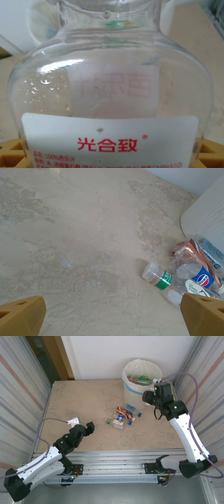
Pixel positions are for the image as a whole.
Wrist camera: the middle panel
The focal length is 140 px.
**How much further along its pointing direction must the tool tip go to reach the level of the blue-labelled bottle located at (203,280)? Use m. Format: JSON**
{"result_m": 0.162}

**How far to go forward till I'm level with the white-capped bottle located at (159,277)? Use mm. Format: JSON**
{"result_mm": 152}

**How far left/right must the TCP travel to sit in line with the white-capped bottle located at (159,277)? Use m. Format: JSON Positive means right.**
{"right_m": 0.095}

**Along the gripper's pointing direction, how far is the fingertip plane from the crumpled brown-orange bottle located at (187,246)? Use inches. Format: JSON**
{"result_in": 8.8}

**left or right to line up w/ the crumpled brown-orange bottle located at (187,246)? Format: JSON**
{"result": "right"}

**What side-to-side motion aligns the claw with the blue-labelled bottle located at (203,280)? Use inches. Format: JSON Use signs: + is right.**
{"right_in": 7.6}

